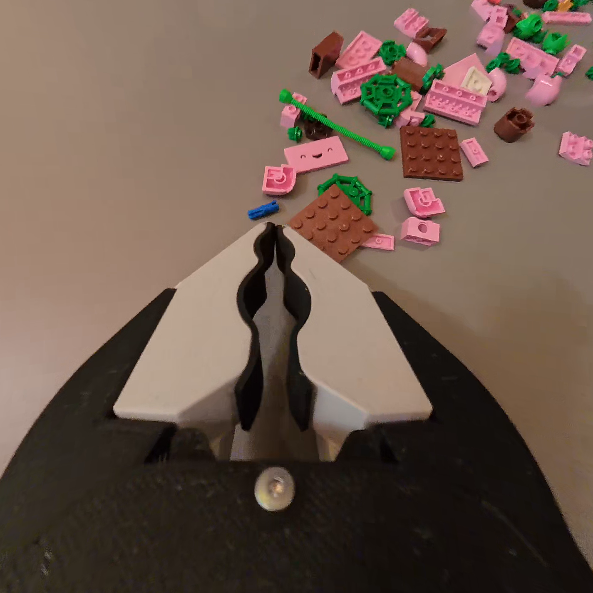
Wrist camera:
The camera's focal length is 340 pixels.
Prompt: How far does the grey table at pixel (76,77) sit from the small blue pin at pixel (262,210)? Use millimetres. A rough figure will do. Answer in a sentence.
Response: The grey table at pixel (76,77) lies at a distance from the small blue pin at pixel (262,210) of about 133 mm.

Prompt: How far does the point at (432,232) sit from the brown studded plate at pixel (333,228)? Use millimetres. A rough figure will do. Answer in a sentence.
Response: The point at (432,232) lies at a distance from the brown studded plate at pixel (333,228) of about 50 mm.

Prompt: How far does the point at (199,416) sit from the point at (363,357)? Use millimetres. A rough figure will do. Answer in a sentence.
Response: The point at (199,416) lies at a distance from the point at (363,357) of about 37 mm.

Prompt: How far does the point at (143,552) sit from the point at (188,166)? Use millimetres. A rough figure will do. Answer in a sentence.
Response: The point at (143,552) lies at a distance from the point at (188,166) of about 162 mm.

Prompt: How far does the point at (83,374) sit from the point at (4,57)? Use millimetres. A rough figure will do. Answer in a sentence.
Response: The point at (83,374) lies at a distance from the point at (4,57) of about 214 mm.

